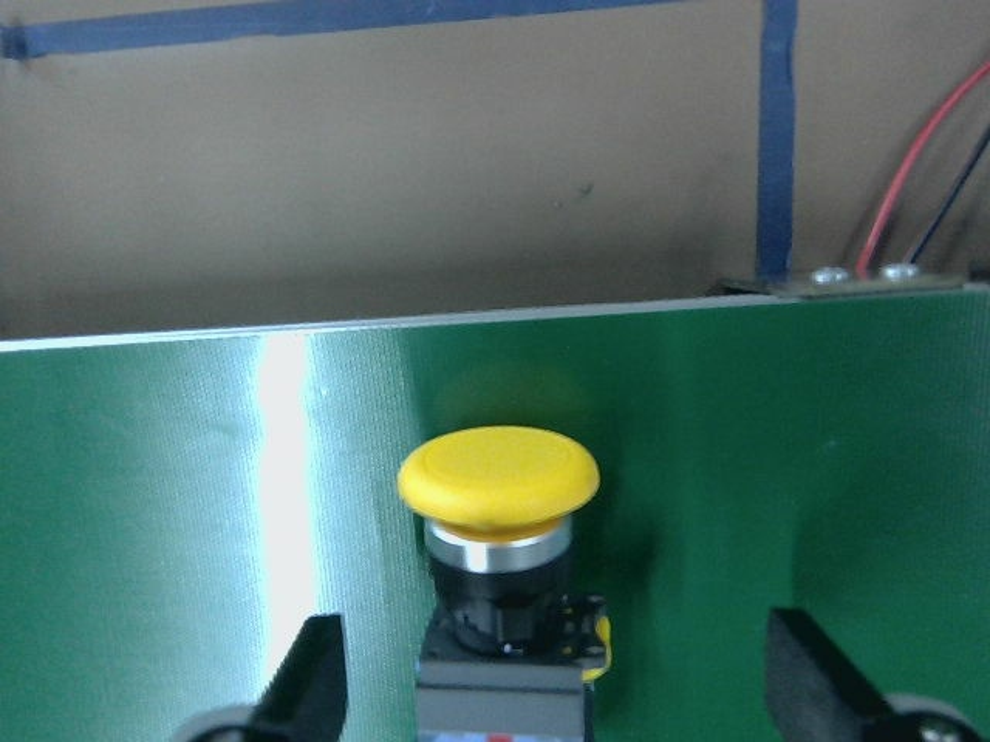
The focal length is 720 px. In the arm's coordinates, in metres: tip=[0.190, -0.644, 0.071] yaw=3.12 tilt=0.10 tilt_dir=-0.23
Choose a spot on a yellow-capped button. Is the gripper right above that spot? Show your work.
Yellow-capped button: pixel (500, 479)
Where the gripper would land: (551, 629)
Offset right in the image ≈ -0.009 m
Offset up in the image ≈ 0.038 m
Image right, in the arm's axes = (cos(yaw), sin(yaw)) = (cos(3.12), sin(3.12)) = (-1.000, 0.022)
Image up, in the arm's axes = (-sin(yaw), cos(yaw)) = (-0.022, -1.000)
Move = offset right × image right + offset up × image up = -0.009 × (-1.000, 0.022) + 0.038 × (-0.022, -1.000) = (0.008, -0.038) m
New position = tip + move = (0.190, -0.644) + (0.008, -0.038) = (0.198, -0.682) m
Length of the move = √(0.008² + (-0.038)²) = 0.039 m
Lined up (within 0.02 m)? 0.039 ≥ 0.02, so no
